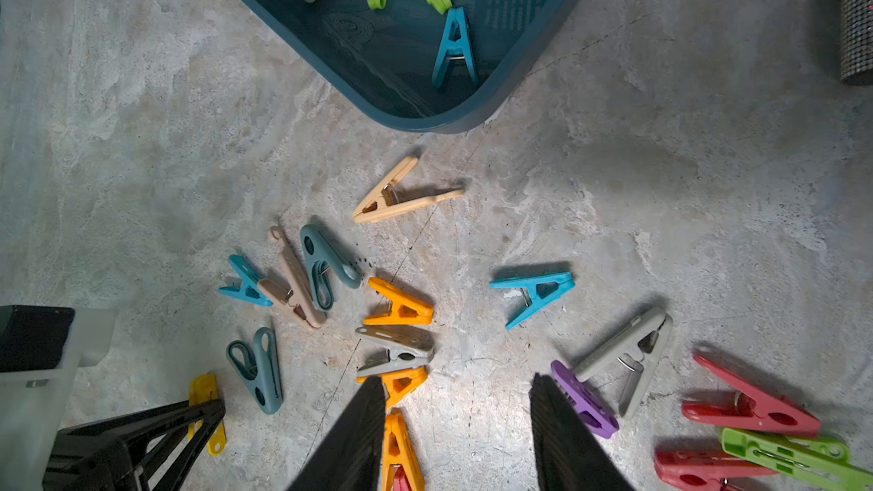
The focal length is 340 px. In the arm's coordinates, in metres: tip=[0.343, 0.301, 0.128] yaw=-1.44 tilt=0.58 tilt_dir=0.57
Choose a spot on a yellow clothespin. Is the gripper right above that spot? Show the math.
Yellow clothespin: pixel (202, 386)
Going straight down, the gripper lands at: (501, 302)
Error right in the picture ≈ -0.235 m
Error up in the picture ≈ -0.076 m
Picture right, in the arm's axes = (cos(yaw), sin(yaw)) = (cos(-1.44), sin(-1.44)) = (0.130, -0.991)
Picture up, in the arm's axes = (-sin(yaw), cos(yaw)) = (0.991, 0.130)
Move = error right × picture right + error up × picture up = -0.235 × (0.130, -0.991) + (-0.076) × (0.991, 0.130) = (-0.106, 0.223) m
Goal = tip + move = (0.343, 0.301) + (-0.106, 0.223) = (0.237, 0.524) m
Length of the move = √((-0.106)² + 0.223²) = 0.247 m
Lined up (within 0.02 m)? 0.247 ≥ 0.02, so no
